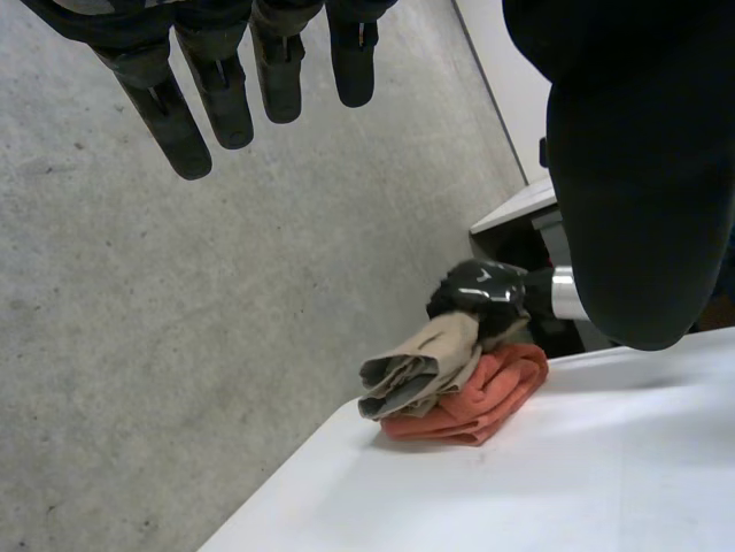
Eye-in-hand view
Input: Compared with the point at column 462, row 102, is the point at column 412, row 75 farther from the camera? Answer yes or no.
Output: no
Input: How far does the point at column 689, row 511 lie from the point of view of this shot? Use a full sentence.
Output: Measured from the camera, the point at column 689, row 511 is 350 mm away.
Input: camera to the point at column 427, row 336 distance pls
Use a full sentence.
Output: The depth of the point at column 427, row 336 is 569 mm.
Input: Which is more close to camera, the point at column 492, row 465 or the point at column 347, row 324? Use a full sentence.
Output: From the camera's viewpoint, the closer of the point at column 492, row 465 and the point at column 347, row 324 is the point at column 492, row 465.
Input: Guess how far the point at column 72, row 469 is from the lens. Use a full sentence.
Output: The point at column 72, row 469 appears at a camera distance of 542 mm.
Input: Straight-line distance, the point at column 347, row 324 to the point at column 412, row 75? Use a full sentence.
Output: In the real scene, the point at column 347, row 324 and the point at column 412, row 75 are separated by 1169 mm, point to point.
